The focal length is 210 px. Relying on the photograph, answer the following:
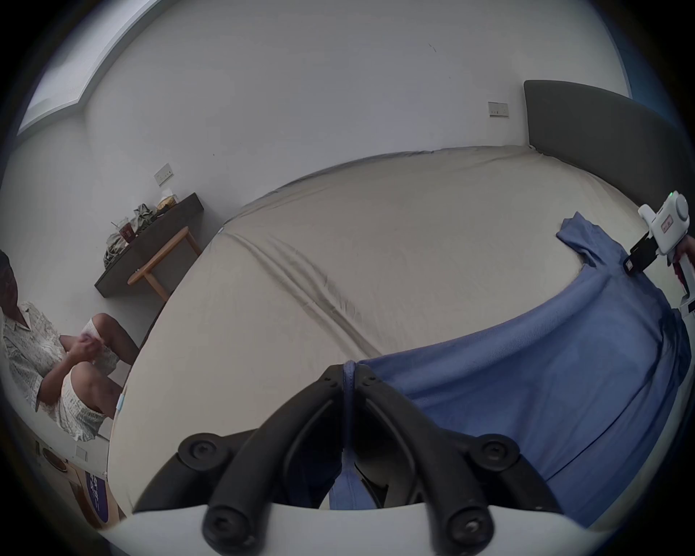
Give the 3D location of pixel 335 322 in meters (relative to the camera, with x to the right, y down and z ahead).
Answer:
(-0.017, 0.061, 0.288)

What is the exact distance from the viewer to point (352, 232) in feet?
1.530

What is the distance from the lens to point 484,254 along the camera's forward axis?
301 millimetres

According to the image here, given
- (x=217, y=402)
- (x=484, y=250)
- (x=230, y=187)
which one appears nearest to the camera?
(x=217, y=402)

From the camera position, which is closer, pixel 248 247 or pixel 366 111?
pixel 248 247

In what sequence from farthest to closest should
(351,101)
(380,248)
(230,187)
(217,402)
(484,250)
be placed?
(230,187), (351,101), (380,248), (484,250), (217,402)

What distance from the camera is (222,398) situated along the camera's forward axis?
0.235 m

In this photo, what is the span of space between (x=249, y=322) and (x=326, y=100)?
3.607ft

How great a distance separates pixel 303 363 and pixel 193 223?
138.3 cm

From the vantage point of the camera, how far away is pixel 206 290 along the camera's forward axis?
48.8 centimetres

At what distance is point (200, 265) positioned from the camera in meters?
0.644

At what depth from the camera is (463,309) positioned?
0.241 m

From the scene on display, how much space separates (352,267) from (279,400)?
0.248 metres

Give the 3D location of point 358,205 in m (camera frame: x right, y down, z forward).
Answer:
(0.030, -0.215, 0.576)

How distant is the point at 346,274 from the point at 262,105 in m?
1.093

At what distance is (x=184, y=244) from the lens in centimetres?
91.9

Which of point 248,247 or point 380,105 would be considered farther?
point 380,105

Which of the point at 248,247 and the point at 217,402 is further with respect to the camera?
the point at 248,247

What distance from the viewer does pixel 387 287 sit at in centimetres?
31.1

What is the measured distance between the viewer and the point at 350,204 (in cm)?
59.8

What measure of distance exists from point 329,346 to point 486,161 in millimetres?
958

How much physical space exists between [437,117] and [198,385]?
1.450 m

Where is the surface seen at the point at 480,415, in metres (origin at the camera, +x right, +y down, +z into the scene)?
(0.126, 0.130, 0.141)
